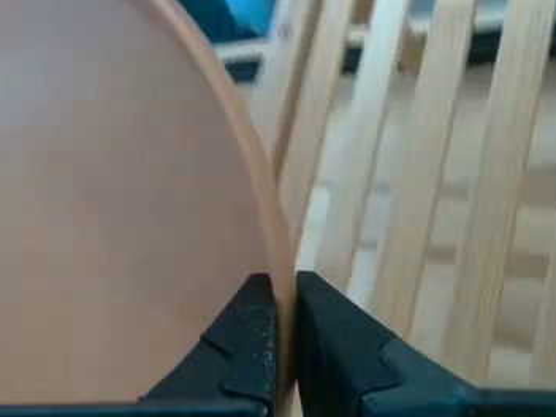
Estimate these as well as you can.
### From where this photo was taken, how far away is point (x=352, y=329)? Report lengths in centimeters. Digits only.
7.9

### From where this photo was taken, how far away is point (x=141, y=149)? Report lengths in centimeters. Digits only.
12.4

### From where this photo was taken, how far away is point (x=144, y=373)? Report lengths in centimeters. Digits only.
13.2

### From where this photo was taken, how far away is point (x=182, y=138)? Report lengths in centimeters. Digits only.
11.6

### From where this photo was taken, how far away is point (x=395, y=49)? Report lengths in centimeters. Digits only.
21.0

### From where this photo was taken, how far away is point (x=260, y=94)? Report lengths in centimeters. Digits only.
25.1

